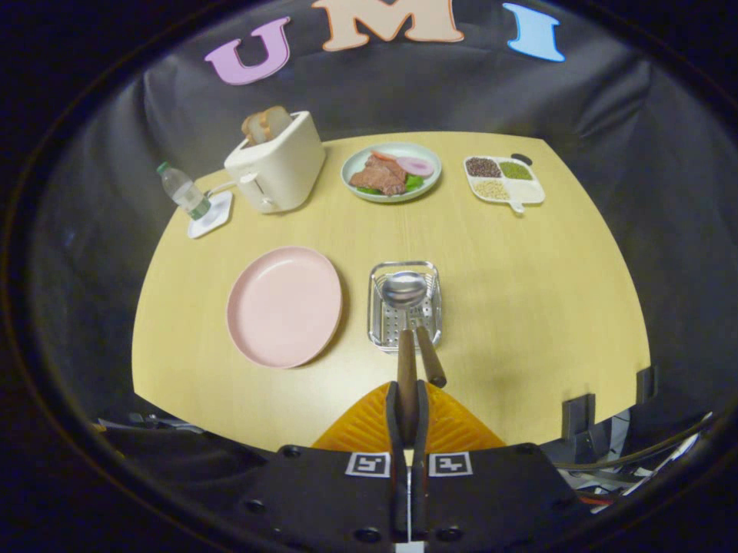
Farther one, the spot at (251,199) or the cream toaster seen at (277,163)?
the spot at (251,199)
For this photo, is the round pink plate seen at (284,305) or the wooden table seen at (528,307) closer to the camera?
the wooden table
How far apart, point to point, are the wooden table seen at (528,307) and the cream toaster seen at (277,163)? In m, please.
0.483 m
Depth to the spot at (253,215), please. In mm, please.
515 mm
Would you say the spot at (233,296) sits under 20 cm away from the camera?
no
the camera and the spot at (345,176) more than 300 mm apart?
yes
